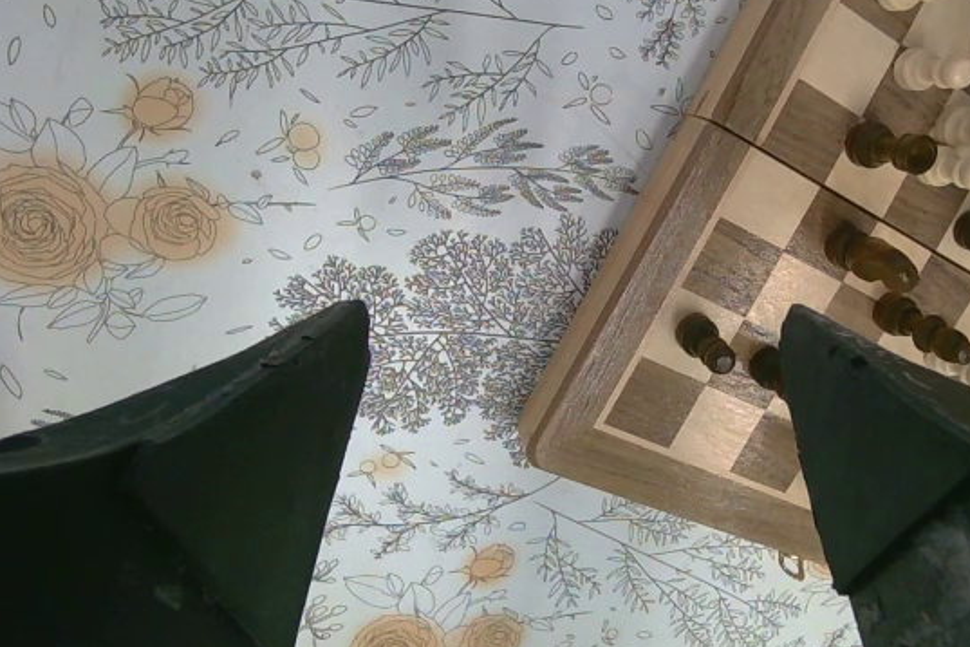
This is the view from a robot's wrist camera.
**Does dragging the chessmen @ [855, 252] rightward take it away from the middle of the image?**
yes

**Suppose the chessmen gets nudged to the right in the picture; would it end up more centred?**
no

